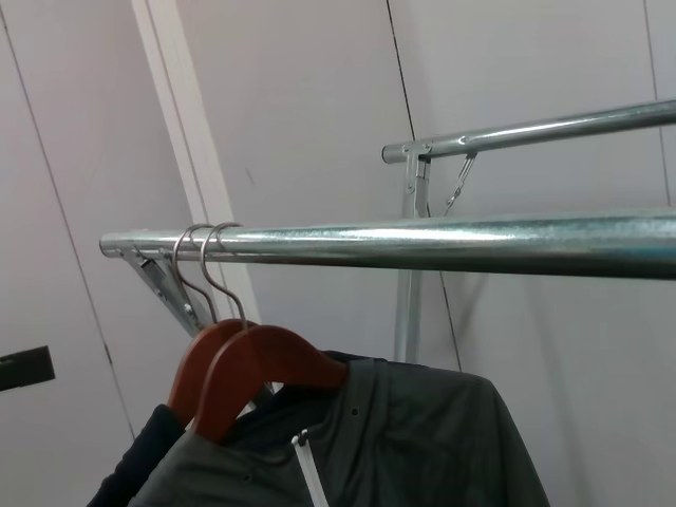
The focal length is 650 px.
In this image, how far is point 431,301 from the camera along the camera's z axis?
1419 mm
